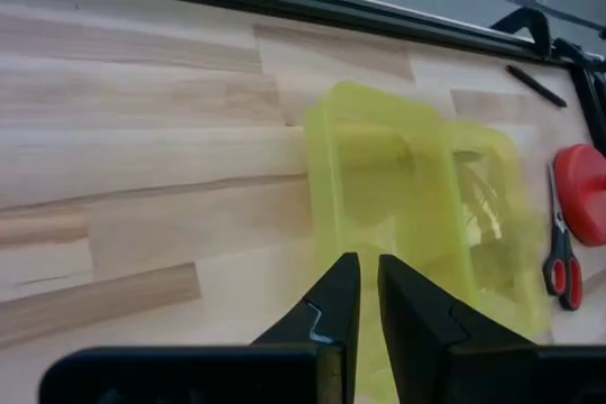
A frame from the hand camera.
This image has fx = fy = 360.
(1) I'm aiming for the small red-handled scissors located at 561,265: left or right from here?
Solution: Right.
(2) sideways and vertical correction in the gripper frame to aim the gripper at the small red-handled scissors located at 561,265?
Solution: 25.6 cm right / 15.6 cm down.
